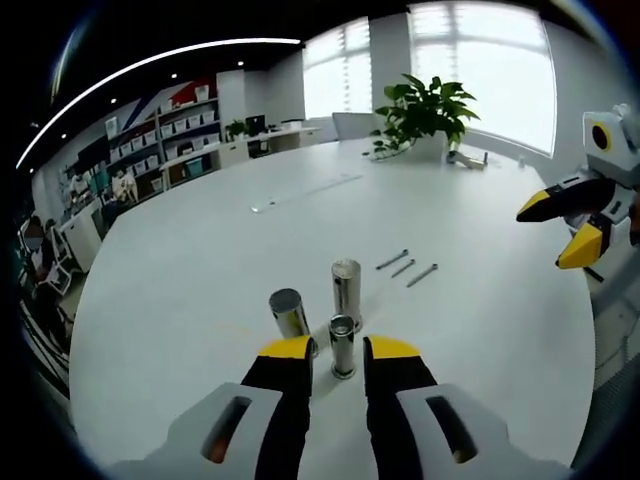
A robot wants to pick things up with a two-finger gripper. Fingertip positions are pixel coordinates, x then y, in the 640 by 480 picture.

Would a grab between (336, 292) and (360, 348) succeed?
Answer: No

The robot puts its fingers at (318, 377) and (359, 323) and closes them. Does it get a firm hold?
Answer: Yes

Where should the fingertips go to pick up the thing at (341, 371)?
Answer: [[313, 351], [370, 349]]

